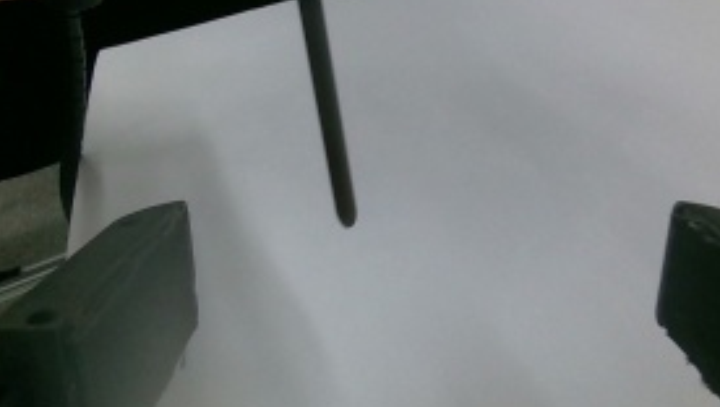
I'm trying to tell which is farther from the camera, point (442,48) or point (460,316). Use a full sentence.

Between point (442,48) and point (460,316), the one lying at greater depth is point (442,48).

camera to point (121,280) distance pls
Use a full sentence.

From the look of it, point (121,280) is 7 cm from the camera.

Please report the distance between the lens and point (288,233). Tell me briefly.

The depth of point (288,233) is 26 cm.

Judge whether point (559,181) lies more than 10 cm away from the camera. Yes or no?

Yes

